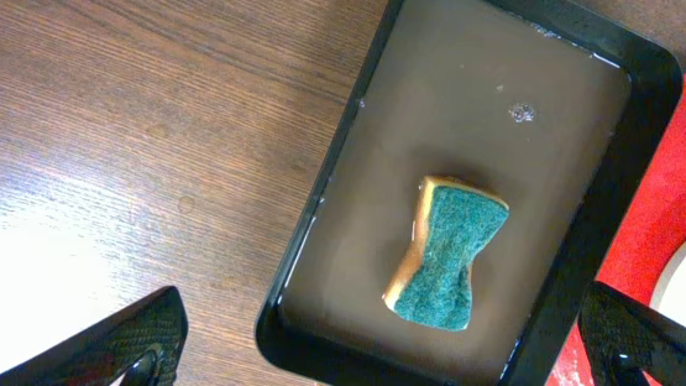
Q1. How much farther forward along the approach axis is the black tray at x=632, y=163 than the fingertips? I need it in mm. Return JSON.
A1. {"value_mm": 162}

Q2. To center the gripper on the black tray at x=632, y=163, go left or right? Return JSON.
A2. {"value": "right"}

